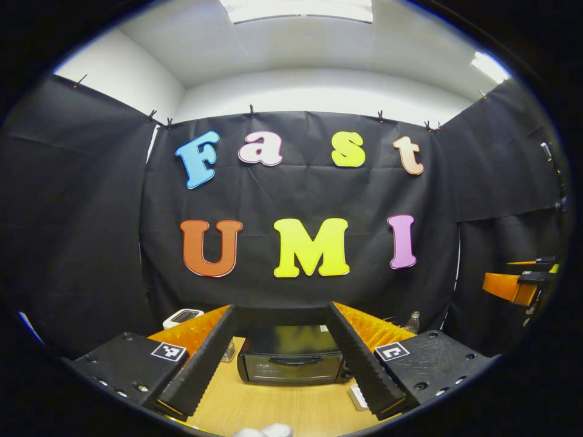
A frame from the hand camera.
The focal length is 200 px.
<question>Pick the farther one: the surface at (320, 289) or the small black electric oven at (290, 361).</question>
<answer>surface at (320, 289)</answer>
